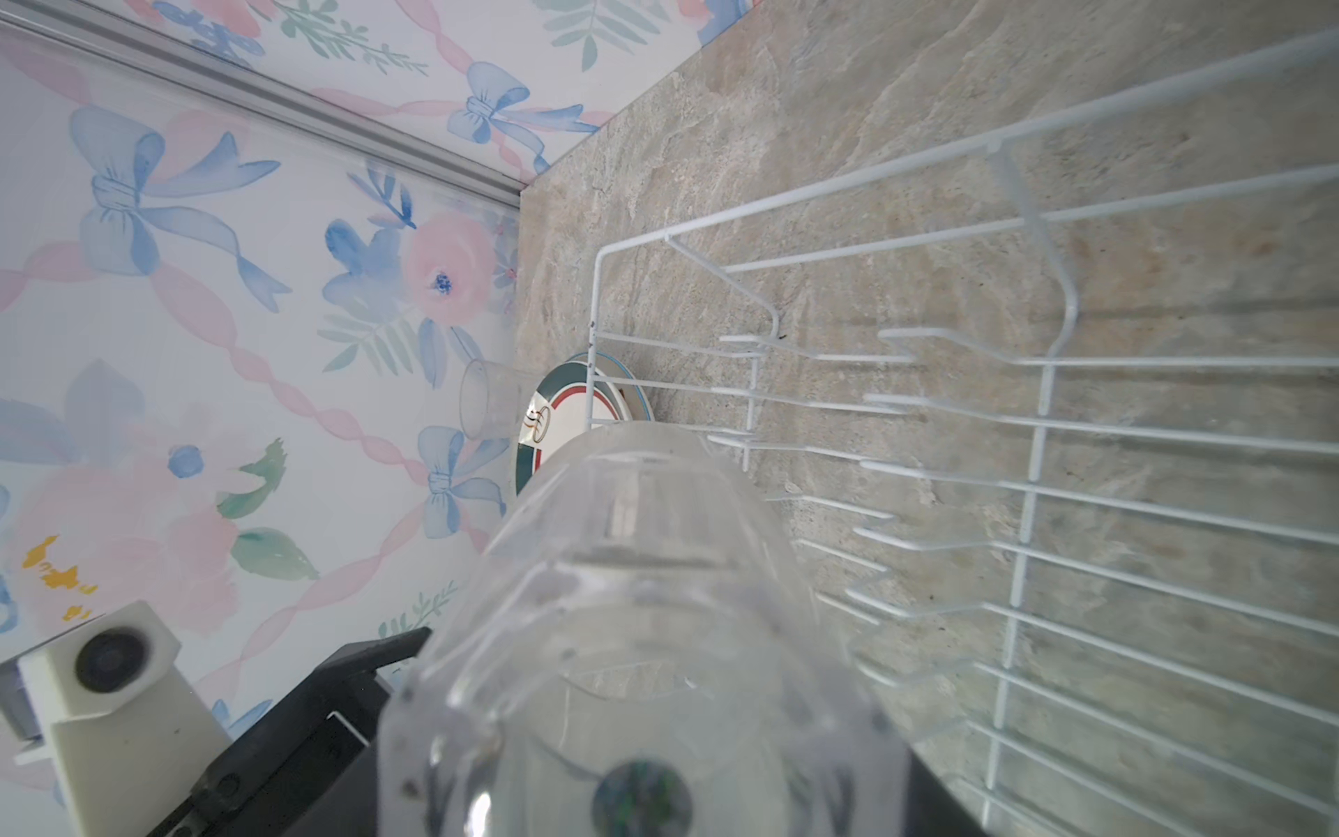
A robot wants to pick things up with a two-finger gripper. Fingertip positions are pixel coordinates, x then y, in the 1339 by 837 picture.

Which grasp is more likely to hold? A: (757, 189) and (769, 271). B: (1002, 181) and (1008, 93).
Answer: A

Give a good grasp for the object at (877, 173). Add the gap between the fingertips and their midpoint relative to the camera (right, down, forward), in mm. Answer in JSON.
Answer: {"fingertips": [[788, 188], [789, 248]], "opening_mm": 32, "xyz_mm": [83, -100, 250]}

